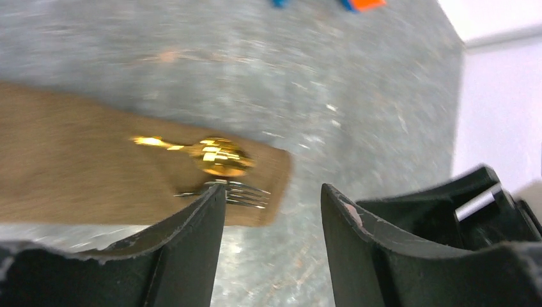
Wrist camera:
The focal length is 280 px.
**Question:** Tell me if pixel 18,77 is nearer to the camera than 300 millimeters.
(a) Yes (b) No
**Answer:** (a)

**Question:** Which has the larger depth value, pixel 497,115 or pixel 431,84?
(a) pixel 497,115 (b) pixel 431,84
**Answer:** (a)

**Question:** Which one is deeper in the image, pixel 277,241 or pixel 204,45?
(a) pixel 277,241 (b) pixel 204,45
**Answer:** (a)

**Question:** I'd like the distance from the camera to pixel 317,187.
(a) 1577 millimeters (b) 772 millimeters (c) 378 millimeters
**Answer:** (c)

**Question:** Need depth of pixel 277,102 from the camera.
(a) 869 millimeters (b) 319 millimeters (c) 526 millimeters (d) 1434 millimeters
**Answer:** (b)

